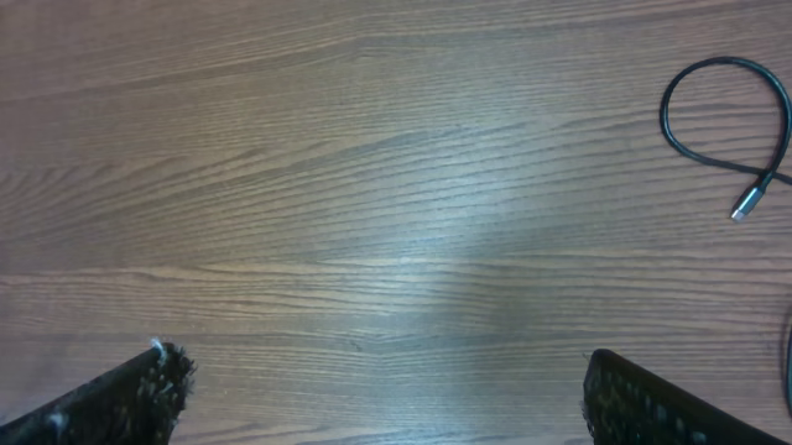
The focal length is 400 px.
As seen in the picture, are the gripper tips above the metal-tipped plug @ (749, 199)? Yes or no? No.
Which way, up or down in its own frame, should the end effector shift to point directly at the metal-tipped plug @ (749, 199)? Down.
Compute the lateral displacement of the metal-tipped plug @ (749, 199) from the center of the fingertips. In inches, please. Right by 11.5 inches.
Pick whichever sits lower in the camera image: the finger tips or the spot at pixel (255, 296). The finger tips.
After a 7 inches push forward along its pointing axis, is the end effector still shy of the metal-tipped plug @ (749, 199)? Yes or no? Yes.
